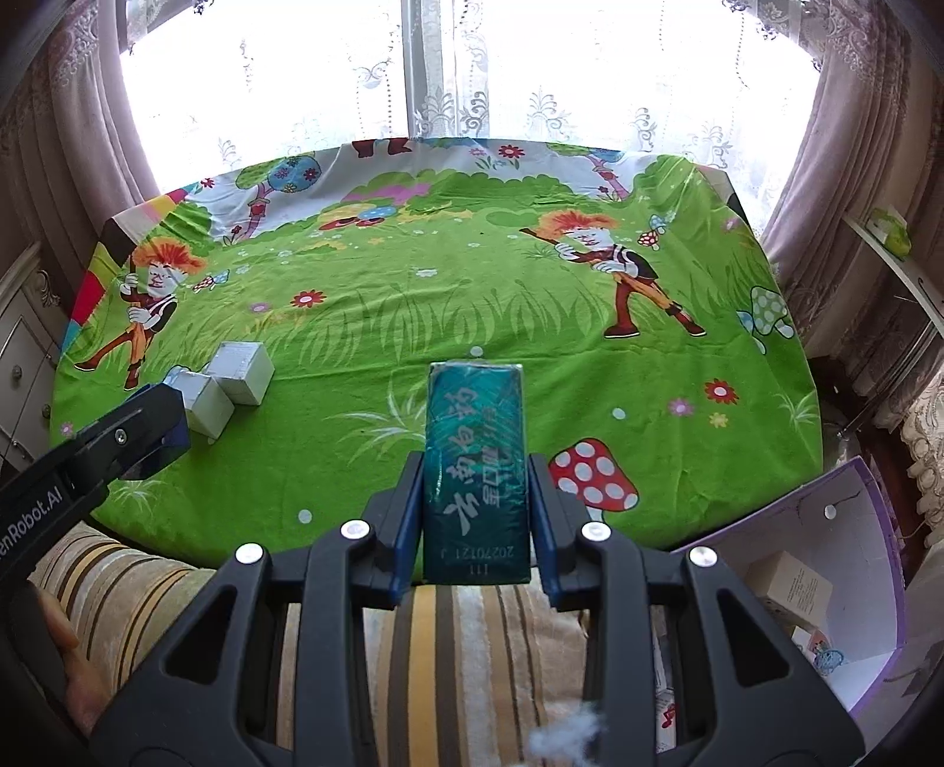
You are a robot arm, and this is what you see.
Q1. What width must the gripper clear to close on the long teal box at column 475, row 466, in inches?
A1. 1

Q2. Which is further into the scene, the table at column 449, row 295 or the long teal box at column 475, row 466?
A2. table

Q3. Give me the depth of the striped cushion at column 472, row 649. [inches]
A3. 5

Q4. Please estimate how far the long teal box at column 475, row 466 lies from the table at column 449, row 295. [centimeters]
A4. 26

